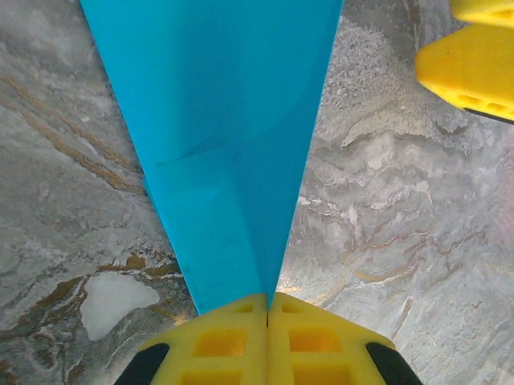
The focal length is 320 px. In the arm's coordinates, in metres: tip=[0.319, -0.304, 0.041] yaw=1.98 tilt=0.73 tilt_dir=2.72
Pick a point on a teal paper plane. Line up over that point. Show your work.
Teal paper plane: at (225, 160)
Spot straight below the gripper: (243, 299)
Gap right in the picture ≈ -0.006 m
Gap up in the picture ≈ 0.047 m
Picture right, in the arm's axes = (cos(yaw), sin(yaw)) = (cos(1.98), sin(1.98)) = (-0.398, 0.917)
Picture up, in the arm's axes = (-sin(yaw), cos(yaw)) = (-0.917, -0.398)
Move = gap right · picture right + gap up · picture up = -0.006 · (-0.398, 0.917) + 0.047 · (-0.917, -0.398) = (-0.041, -0.024) m
Goal = tip + move = (0.319, -0.304) + (-0.041, -0.024) = (0.278, -0.328) m
Distance to move = √((-0.041)² + (-0.024)²) = 0.048 m
Lined up to begin with (within 0.02 m)? 0.048 ≥ 0.02, so no
